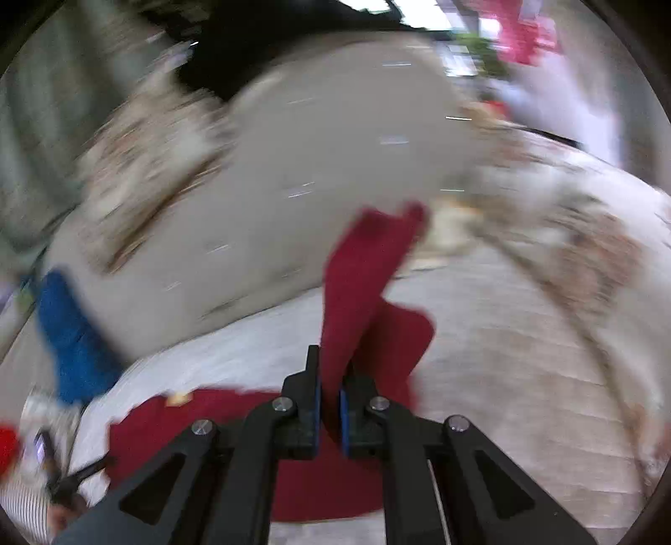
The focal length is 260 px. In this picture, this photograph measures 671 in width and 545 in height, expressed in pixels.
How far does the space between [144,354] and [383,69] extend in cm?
82.6

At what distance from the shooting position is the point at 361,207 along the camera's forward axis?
37.1cm

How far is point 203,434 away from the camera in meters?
0.061

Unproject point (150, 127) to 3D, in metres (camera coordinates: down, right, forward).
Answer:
(-0.291, -0.320, 0.322)

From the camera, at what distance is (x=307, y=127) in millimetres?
320

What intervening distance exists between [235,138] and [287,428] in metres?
0.412

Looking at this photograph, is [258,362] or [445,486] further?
[258,362]

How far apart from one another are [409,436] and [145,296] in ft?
2.049

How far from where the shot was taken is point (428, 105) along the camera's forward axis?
11.70 inches

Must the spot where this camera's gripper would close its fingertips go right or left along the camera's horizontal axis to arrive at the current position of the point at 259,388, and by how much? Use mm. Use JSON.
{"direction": "left", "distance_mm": 80}

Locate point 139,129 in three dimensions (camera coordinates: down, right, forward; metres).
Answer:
(-0.291, -0.343, 0.317)

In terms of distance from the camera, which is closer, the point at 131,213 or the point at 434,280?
the point at 434,280

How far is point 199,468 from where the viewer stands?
49 millimetres

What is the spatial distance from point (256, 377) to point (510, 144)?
0.512 metres

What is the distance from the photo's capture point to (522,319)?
7.79 inches

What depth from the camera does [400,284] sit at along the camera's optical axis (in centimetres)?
31.2

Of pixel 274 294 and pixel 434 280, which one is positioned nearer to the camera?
pixel 434 280

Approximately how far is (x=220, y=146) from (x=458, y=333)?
424 mm

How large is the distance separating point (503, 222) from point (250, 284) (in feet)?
1.407

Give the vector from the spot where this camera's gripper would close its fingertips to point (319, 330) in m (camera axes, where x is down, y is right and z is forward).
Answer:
(0.020, -0.007, 0.194)

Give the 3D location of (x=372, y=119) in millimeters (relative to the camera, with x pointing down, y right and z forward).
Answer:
(-239, 69, 307)

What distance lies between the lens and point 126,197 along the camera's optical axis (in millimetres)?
361

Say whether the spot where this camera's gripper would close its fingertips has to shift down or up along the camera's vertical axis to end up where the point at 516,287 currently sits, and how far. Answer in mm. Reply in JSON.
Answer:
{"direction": "up", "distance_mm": 35}

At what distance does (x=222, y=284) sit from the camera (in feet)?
1.475

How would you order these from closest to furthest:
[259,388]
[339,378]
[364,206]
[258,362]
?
[339,378] < [259,388] < [258,362] < [364,206]

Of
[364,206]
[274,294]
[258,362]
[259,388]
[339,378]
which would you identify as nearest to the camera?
[339,378]

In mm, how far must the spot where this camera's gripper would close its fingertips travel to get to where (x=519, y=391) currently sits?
166
